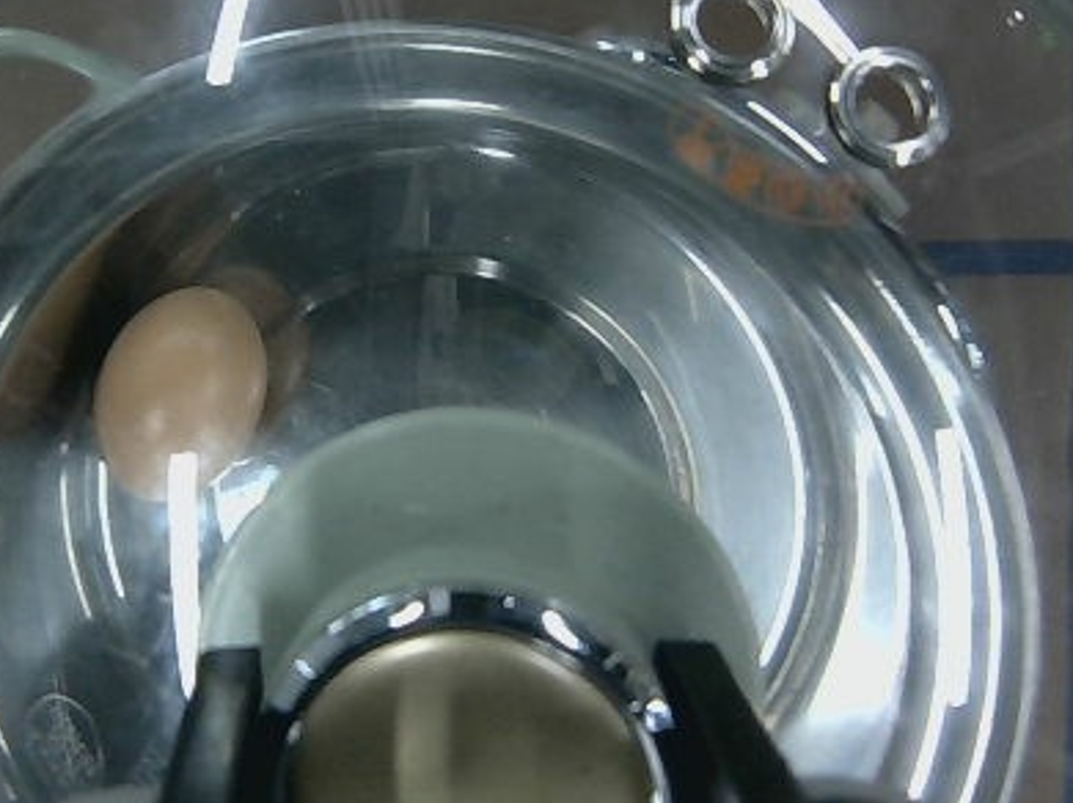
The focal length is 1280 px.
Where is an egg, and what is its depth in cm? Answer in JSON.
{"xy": [180, 391], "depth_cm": 27.9}
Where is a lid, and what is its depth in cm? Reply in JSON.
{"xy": [700, 339], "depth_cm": 27.6}
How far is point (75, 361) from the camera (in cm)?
26.8
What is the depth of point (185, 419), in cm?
28.5
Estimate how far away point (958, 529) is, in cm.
24.0
